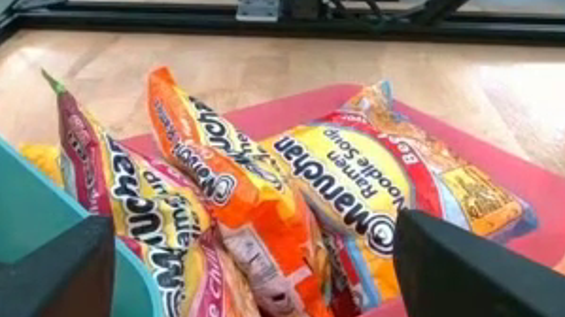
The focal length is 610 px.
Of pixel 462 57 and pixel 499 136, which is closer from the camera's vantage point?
pixel 499 136

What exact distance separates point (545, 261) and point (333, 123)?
0.424 feet

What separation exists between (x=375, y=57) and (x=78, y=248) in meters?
0.629

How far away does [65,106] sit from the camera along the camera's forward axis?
0.232 meters

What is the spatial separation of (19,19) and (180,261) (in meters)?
0.618

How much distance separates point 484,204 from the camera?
1.140 feet

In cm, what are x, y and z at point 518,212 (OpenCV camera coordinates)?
(12.6, 2.9, 35.5)

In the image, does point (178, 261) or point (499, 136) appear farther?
point (499, 136)

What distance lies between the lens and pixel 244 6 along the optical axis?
2.541 ft

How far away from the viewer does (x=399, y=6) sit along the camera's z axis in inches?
31.83

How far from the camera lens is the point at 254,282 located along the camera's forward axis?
0.970ft

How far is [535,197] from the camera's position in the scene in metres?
0.355

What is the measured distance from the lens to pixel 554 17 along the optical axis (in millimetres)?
779

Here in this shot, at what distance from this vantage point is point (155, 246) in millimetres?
225

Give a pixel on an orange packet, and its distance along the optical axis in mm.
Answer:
(350, 185), 334 mm

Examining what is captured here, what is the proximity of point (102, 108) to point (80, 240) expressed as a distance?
47.9 centimetres

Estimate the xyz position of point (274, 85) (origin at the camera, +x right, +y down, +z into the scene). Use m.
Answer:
(-0.010, -0.072, 0.609)

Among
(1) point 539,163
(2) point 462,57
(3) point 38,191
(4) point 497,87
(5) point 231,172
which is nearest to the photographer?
(3) point 38,191
